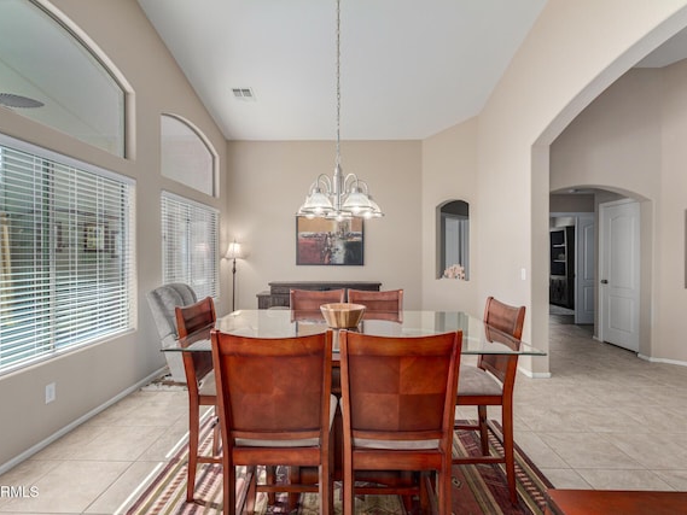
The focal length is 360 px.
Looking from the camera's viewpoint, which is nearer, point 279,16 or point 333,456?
point 333,456

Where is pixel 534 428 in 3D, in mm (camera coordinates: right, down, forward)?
(1415, 1272, 2708)

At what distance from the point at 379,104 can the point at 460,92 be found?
1.06m

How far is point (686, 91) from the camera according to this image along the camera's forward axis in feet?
14.0

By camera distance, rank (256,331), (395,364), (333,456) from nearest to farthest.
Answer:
(395,364) < (333,456) < (256,331)

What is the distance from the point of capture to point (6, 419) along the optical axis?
2110mm

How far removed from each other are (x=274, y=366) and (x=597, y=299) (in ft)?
19.6

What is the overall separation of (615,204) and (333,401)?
17.7 ft

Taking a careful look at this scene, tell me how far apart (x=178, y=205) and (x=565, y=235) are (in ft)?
28.1

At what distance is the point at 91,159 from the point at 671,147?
607 centimetres

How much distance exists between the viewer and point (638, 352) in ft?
15.6

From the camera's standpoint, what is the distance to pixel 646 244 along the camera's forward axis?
461cm

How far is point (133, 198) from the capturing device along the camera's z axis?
133 inches

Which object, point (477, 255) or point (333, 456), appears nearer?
point (333, 456)

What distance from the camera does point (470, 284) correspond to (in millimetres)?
5491

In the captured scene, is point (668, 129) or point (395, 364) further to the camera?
point (668, 129)

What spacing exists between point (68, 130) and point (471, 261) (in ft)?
16.3

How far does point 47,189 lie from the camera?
2471 millimetres

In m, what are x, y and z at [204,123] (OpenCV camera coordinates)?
(-1.95, -1.88, 5.08)

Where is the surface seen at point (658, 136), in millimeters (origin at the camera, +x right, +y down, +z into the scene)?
(3793, -1452, 4412)

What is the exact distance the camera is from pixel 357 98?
484 centimetres

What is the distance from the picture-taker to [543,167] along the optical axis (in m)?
3.82

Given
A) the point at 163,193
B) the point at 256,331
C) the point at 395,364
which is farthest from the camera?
the point at 163,193
